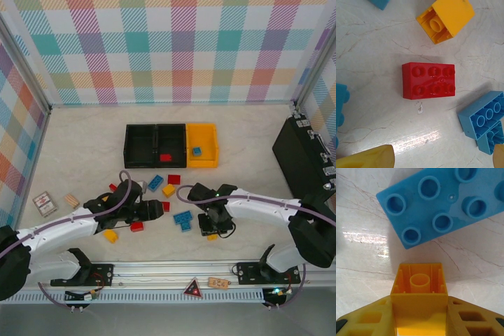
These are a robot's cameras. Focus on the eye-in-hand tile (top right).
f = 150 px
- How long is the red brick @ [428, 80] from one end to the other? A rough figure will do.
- About 5 centimetres
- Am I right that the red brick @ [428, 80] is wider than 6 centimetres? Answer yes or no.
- No
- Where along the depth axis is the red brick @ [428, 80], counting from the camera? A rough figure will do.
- About 14 centimetres
